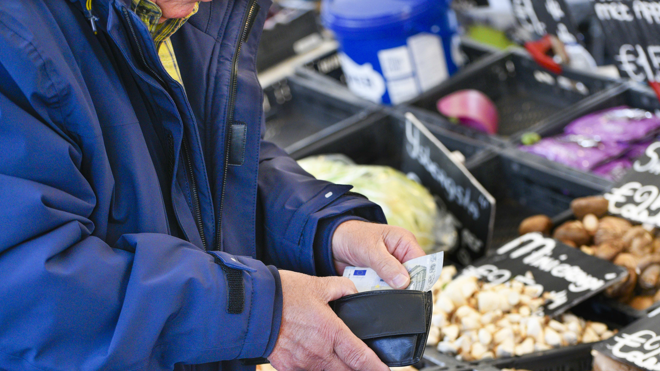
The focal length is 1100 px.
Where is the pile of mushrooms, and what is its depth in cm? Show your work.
Pixel: (499, 320)
Endpoints: (433, 311), (613, 334)
Span in the image = sqrt((613 - 433)**2 + (334 - 311)**2) = 181 px
Actual span ~ 34.0 cm
Depth = focal length * actual span / span in the image = 1100 * 34.0 / 181 = 206.6 cm
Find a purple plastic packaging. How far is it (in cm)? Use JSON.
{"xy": [619, 124], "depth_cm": 249.4}
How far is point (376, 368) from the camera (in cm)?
152.5
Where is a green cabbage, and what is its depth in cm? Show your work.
Pixel: (383, 193)
Endpoints: (309, 157), (435, 221)
Span in the image = sqrt((435 - 309)**2 + (221 - 157)**2) = 141 px
Actual span ~ 31.0 cm
Depth = focal length * actual span / span in the image = 1100 * 31.0 / 141 = 241.8 cm
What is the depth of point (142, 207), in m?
1.469
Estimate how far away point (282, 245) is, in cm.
169.0
